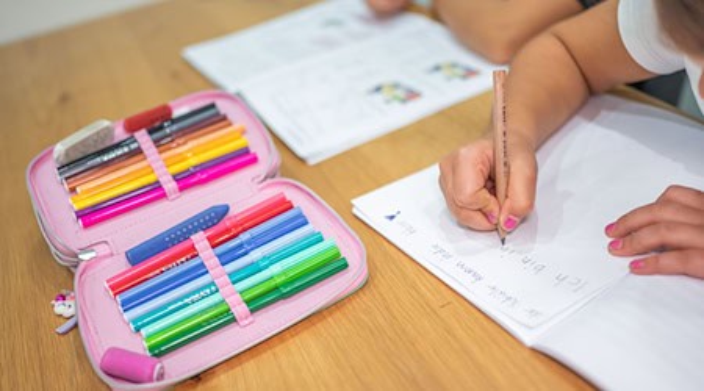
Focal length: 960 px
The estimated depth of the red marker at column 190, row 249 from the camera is 635 millimeters.
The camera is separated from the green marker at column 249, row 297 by 601 millimeters.
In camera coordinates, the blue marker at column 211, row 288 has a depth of 607 millimeters.
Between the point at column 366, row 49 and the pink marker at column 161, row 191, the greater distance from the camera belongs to the point at column 366, row 49.
